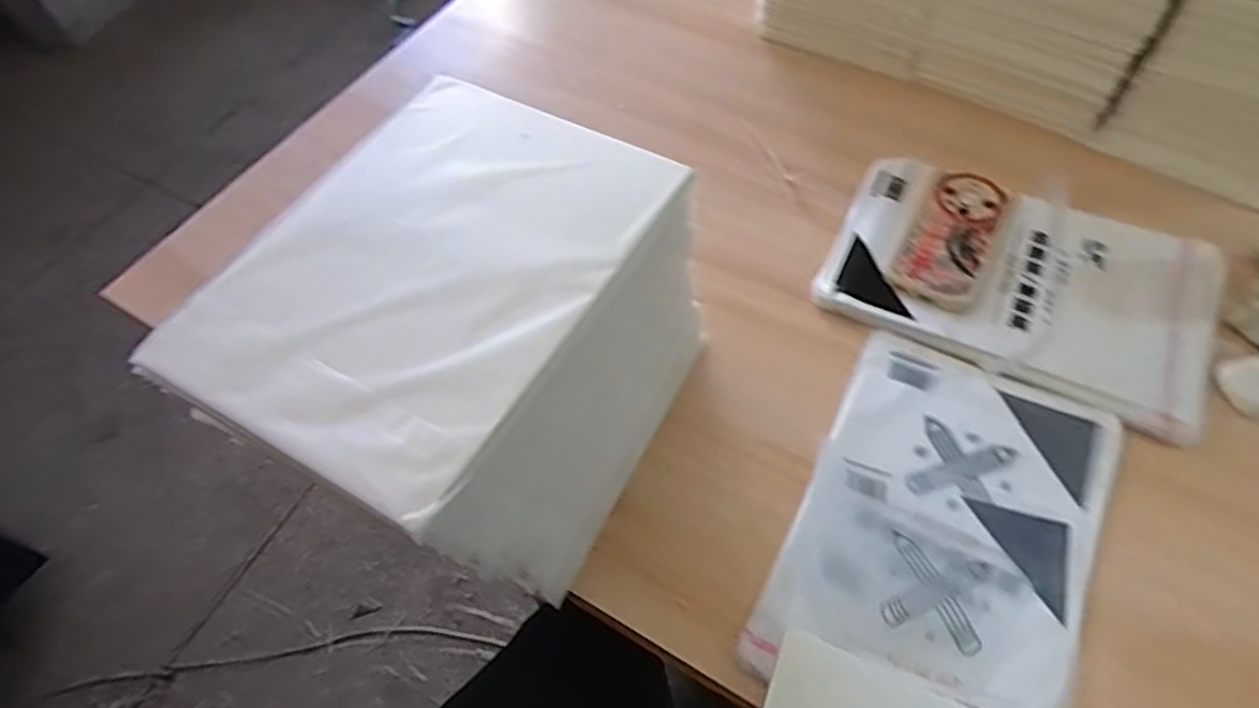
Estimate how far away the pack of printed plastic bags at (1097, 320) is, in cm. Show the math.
Opposite edges: (846, 213), (1211, 355)
Actual size ≈ 37.4 cm
Size in pixels = √((1211 - 846)² + (355 - 213)²) = 392 px
Focal length ≈ 730 px
Depth = focal length · actual size / size in pixels = 730 · 37.4 / 392 = 69.6 cm
